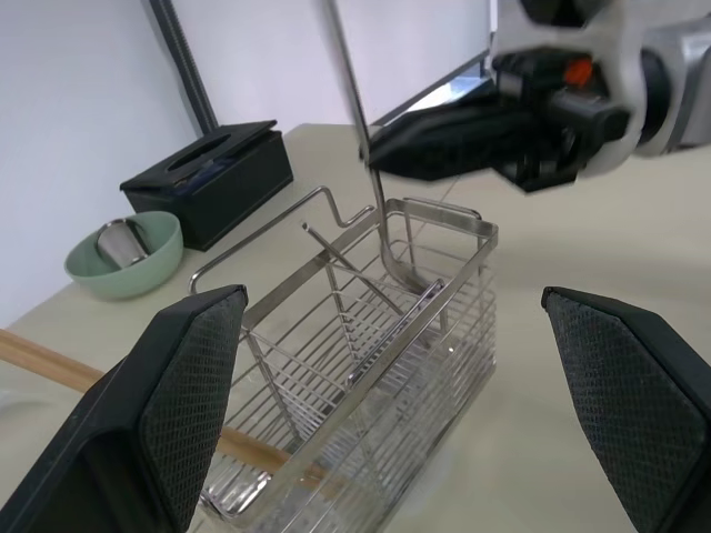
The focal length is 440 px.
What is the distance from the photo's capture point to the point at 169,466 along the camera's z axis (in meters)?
0.063

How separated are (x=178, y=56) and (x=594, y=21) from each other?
864 millimetres

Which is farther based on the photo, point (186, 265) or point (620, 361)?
point (186, 265)

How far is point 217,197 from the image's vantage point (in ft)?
1.893

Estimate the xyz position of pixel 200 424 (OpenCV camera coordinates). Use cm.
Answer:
(-2.6, 2.6, 7.3)

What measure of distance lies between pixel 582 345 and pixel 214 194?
1.802ft

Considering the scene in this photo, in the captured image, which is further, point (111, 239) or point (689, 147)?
point (111, 239)

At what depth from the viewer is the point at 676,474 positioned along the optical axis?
6.1 cm

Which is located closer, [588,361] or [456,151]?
[588,361]

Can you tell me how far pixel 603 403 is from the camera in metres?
0.079

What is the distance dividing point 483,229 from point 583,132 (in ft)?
0.303

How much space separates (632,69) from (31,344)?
277 mm

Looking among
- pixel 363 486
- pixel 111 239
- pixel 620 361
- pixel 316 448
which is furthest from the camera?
pixel 111 239

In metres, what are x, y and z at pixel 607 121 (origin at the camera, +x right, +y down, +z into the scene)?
(0.093, -0.055, 0.162)

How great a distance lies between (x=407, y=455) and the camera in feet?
0.899

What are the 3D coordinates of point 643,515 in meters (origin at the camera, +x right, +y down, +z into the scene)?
(0.045, 0.038, 0.068)

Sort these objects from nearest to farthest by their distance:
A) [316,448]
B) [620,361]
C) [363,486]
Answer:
[620,361] < [316,448] < [363,486]

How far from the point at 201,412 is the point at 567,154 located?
0.599ft

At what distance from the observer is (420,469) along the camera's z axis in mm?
288

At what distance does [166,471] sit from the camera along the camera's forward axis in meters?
0.062

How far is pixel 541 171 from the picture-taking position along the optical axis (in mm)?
201

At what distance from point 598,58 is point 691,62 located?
0.137 feet

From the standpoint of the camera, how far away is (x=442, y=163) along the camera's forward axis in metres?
0.194
